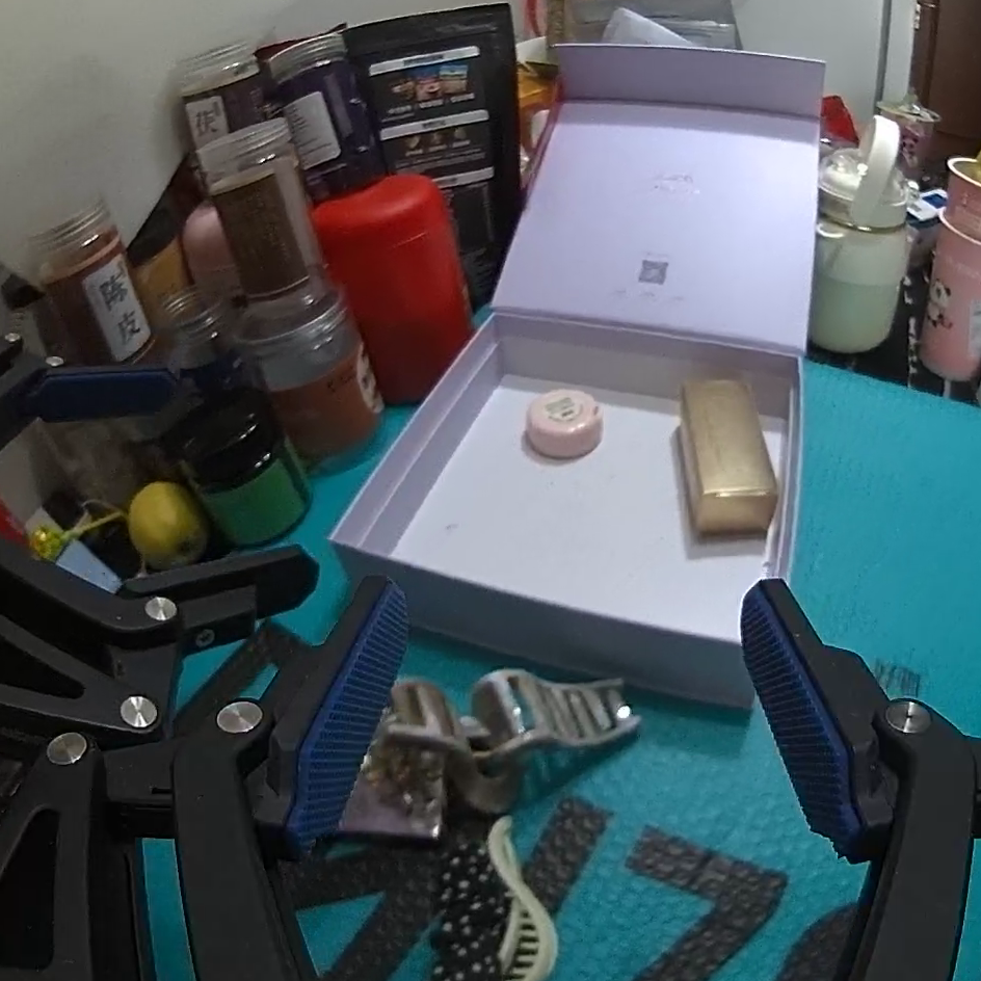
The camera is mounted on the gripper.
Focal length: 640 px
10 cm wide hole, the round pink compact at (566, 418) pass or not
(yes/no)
Yes
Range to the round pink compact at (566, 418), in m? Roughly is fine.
0.41 m
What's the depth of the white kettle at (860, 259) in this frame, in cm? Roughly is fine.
44 cm
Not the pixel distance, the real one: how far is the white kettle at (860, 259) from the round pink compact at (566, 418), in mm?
255 mm
